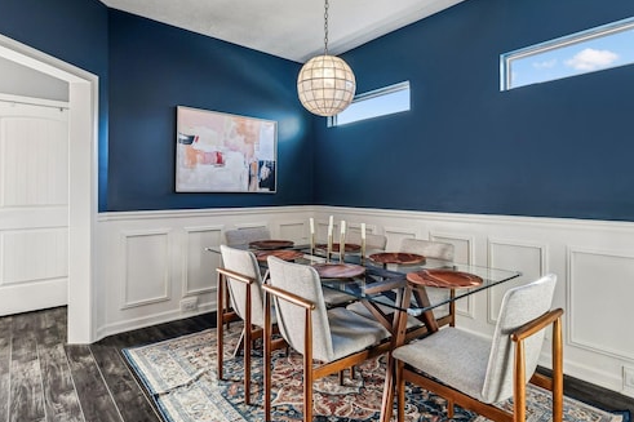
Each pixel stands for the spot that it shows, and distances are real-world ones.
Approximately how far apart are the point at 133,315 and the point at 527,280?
3.38 metres

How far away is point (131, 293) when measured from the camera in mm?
3530

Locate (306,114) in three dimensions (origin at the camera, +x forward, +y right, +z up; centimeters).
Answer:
(467, -12, 125)

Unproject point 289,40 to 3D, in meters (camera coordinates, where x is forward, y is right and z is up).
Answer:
(3.93, -0.28, 1.86)

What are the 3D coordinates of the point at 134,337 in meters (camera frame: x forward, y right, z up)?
(3.34, -1.54, -1.07)

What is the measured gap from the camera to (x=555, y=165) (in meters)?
2.47

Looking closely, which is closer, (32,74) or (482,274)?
(482,274)

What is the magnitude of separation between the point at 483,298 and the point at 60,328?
12.2 ft

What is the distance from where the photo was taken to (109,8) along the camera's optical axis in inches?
129

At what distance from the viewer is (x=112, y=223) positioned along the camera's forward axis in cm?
340

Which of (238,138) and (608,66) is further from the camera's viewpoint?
(238,138)

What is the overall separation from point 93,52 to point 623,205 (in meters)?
4.09

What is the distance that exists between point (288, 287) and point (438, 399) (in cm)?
120

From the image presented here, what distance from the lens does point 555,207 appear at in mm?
2483

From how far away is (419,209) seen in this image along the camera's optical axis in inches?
135

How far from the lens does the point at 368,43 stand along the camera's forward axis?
388 cm

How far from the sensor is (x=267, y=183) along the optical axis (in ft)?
14.3

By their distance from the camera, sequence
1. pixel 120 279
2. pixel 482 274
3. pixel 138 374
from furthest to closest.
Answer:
pixel 120 279 > pixel 138 374 > pixel 482 274

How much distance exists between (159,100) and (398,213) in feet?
8.39

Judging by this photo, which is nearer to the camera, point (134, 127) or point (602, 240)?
point (602, 240)

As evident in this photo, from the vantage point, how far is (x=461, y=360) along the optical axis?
1581 mm

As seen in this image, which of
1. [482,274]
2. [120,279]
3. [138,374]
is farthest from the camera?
[120,279]

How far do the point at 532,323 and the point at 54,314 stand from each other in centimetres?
432
